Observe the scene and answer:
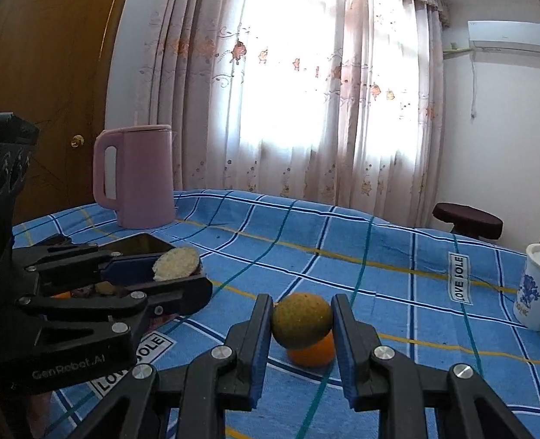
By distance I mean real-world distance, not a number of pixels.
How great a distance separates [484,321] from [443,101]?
239.6cm

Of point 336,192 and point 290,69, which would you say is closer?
point 290,69

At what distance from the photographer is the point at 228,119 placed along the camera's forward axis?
1.165 metres

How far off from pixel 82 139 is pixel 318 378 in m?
1.260

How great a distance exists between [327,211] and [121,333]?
16.62 inches

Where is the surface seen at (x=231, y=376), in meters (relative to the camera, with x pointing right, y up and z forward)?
(-0.013, -0.046, 0.069)

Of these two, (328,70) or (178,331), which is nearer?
(178,331)

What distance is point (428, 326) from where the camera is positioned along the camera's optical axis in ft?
0.789

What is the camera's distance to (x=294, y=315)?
104 millimetres

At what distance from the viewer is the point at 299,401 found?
0.167 m

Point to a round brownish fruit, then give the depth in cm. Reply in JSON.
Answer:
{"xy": [301, 320], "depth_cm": 10.3}

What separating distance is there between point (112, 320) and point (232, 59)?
127.4 cm

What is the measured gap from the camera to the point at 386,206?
6.474 ft

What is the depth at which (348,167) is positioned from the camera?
61.29 inches

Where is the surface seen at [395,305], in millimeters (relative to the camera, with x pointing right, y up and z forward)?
(151, -104, 286)

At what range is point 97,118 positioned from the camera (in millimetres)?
953

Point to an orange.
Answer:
(313, 353)

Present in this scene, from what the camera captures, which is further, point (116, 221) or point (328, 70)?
point (328, 70)

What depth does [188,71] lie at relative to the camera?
1019 mm
